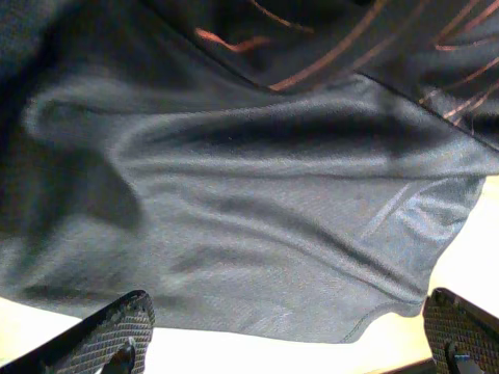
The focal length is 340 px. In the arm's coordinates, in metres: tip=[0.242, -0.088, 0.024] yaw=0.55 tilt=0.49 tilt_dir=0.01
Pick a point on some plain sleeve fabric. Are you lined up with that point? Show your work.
Plain sleeve fabric: pixel (265, 217)
Going straight down, the gripper lands at: (243, 217)
Error right in the picture ≈ 0.007 m
Error up in the picture ≈ -0.003 m
Picture right, in the arm's axes = (cos(yaw), sin(yaw)) = (cos(0.55), sin(0.55)) = (0.853, 0.523)
Picture up, in the arm's axes = (-sin(yaw), cos(yaw)) = (-0.523, 0.853)
Move = error right · picture right + error up · picture up = 0.007 · (0.853, 0.523) + (-0.003) · (-0.523, 0.853) = (0.008, 0.001) m
Target = tip + move = (0.242, -0.088) + (0.008, 0.001) = (0.250, -0.087) m
Length of the move = √(0.008² + 0.001²) = 0.008 m
Lined up (within 0.02 m)? 0.008 < 0.02, so yes
